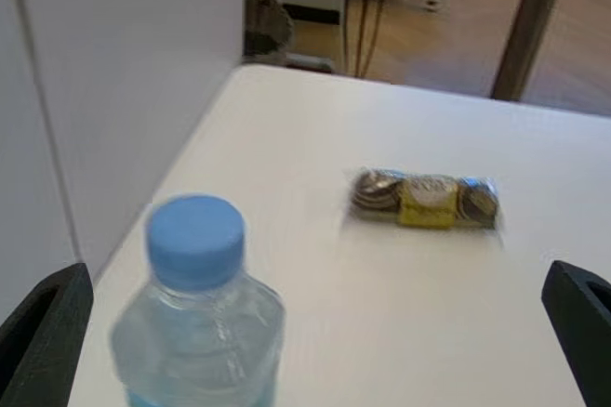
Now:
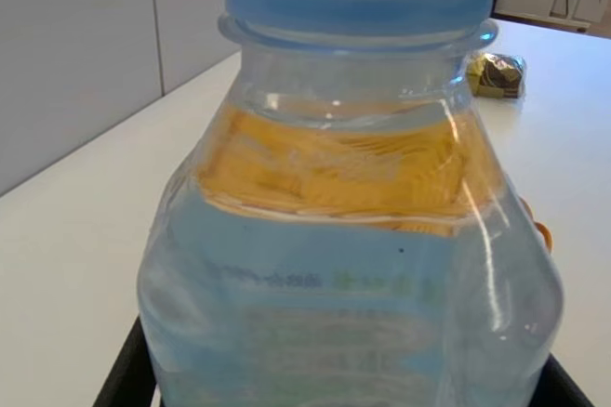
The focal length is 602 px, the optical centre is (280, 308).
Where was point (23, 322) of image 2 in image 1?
out of view
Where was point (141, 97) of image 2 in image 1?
hidden
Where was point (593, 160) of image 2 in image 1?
hidden
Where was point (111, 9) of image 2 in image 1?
[13, 243]
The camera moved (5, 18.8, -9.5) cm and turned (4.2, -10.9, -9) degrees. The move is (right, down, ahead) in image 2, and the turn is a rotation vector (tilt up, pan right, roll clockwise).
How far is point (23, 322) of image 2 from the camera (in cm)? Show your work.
Same point in image 1: out of view, so can't triangulate
Estimated depth ≈ 32.6 cm
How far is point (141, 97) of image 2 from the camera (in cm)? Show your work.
Same point in image 1: hidden, so can't triangulate
Estimated depth ≈ 49.6 cm
